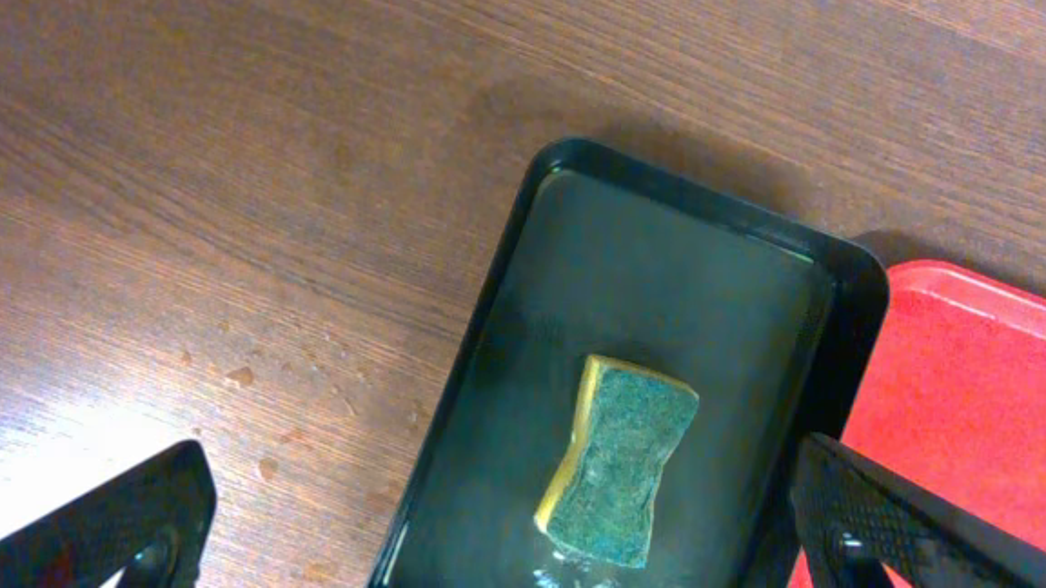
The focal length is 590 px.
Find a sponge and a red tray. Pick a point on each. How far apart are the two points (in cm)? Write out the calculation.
Sponge: pixel (636, 412), depth ≈ 29.6 cm
Red tray: pixel (967, 418), depth ≈ 32.3 cm
Offset in the image plane ≈ 19.0 cm
Depth offset = 32.3 - 29.6 = 2.7 cm
Straight-line distance = √(offset in the image plane² + depth offset²) = √(19.0² + 2.7²) = 19.2 cm
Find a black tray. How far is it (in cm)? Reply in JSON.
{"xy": [656, 276], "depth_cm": 32.3}
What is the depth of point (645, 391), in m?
0.297
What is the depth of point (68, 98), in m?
0.326
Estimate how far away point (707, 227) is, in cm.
32.5
